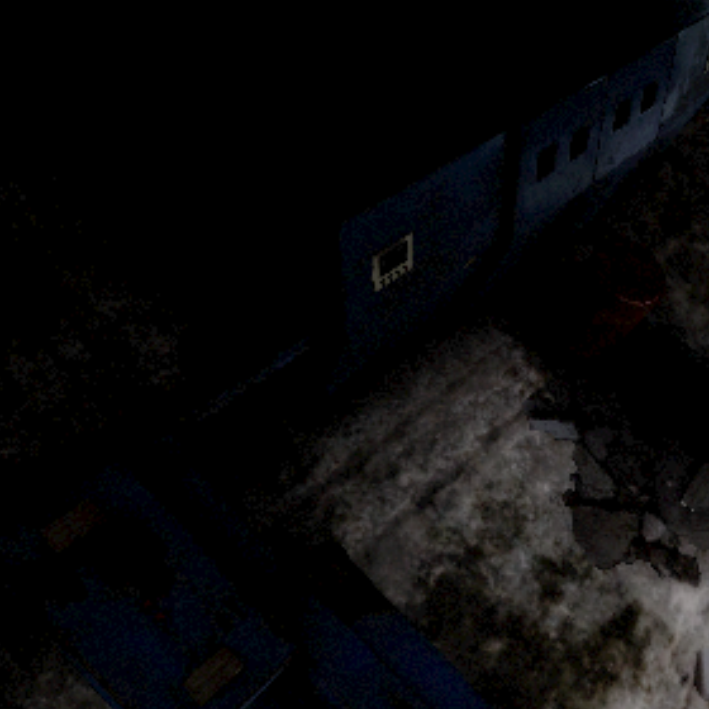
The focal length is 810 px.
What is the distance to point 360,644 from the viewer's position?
11.3ft

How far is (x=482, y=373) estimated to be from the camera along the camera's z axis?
20.4 ft

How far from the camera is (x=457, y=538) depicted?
5512 millimetres

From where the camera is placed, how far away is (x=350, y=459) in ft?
18.5

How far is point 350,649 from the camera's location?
3426 millimetres

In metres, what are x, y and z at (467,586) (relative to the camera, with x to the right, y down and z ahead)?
(0.79, 1.56, 5.36)

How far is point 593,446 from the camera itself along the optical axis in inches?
242

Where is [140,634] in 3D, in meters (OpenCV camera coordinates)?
(-0.74, 1.04, 3.22)

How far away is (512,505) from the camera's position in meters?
5.73

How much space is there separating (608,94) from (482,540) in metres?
3.31

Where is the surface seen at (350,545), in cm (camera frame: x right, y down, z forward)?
(3, 124, 533)

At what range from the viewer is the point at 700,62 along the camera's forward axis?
6765mm

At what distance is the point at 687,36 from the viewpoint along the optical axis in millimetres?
6332
